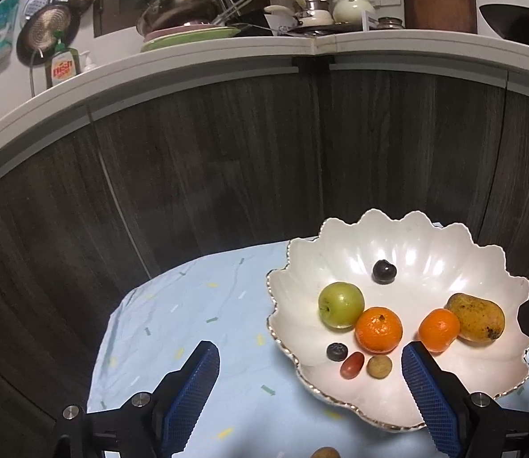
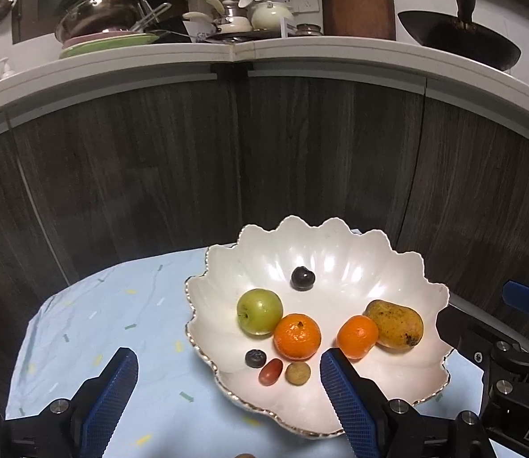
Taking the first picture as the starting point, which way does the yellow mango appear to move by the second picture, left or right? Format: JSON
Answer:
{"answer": "left"}
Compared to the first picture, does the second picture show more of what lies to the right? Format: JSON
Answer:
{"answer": "yes"}
